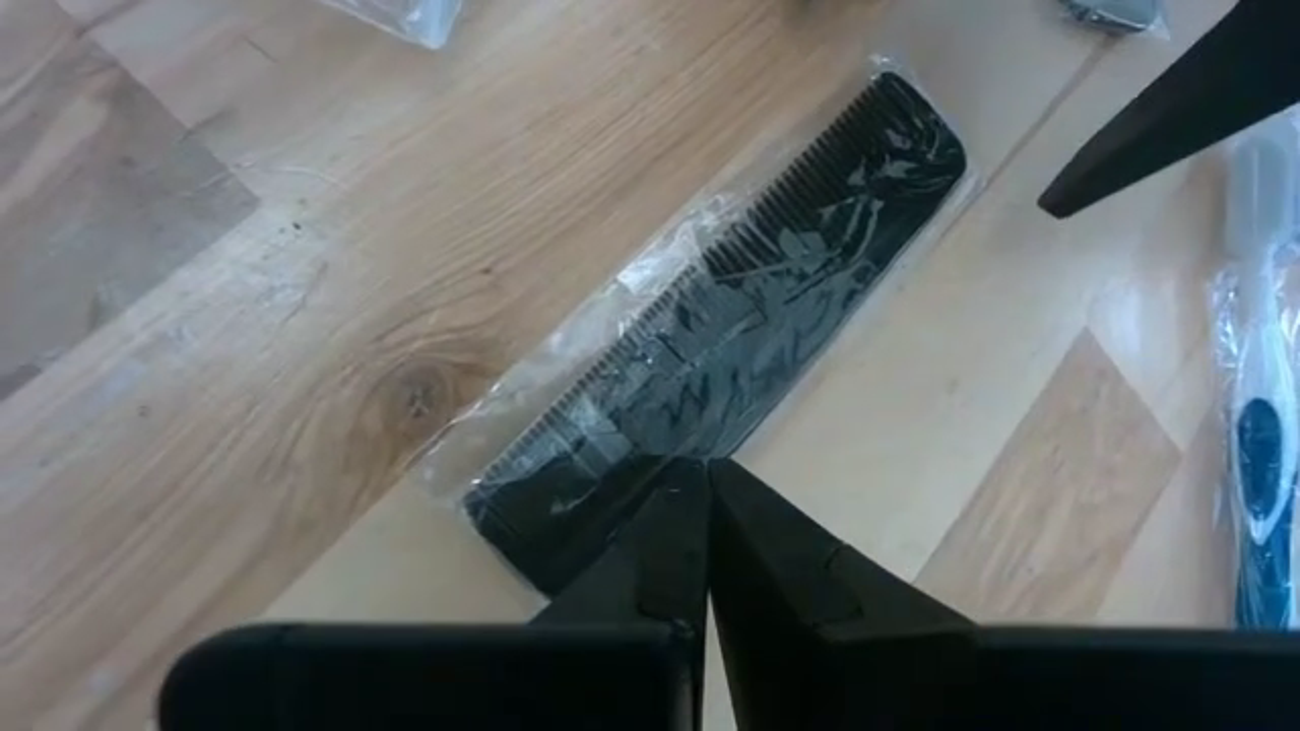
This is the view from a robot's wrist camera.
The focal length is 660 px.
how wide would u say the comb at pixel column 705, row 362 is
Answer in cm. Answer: 3.0
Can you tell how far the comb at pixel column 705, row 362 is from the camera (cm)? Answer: 11.9
